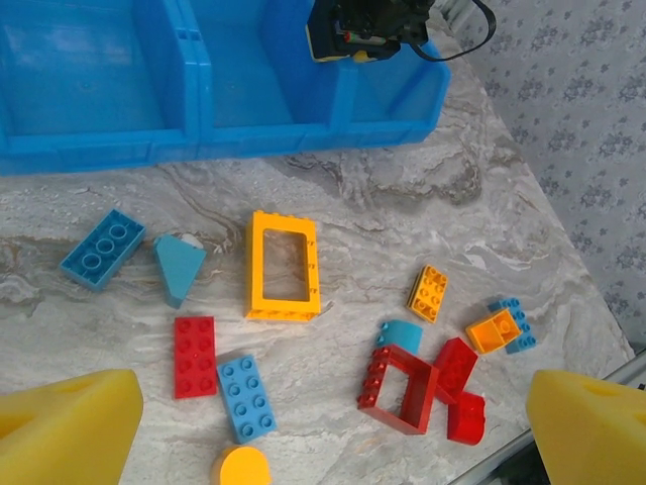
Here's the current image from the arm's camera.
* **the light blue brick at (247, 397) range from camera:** 32 centimetres
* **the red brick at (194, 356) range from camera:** 32 centimetres
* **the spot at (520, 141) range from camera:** 77 centimetres
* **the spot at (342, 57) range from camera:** 38 centimetres
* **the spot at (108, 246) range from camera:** 33 centimetres
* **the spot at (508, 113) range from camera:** 78 centimetres
